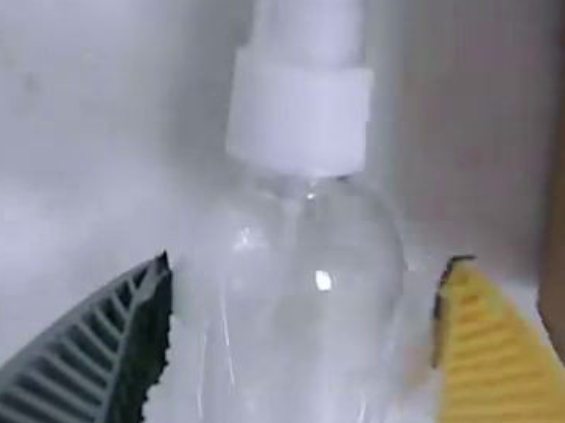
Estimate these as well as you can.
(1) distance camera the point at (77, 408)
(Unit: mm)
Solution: ~94 mm.
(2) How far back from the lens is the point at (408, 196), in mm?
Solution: ~144 mm.
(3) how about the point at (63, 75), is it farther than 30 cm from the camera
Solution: No.
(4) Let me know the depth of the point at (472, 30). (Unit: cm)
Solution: ~13.1 cm.
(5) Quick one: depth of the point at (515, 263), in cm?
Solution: ~15.2 cm.
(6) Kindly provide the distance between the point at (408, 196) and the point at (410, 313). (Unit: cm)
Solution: ~2.8 cm.
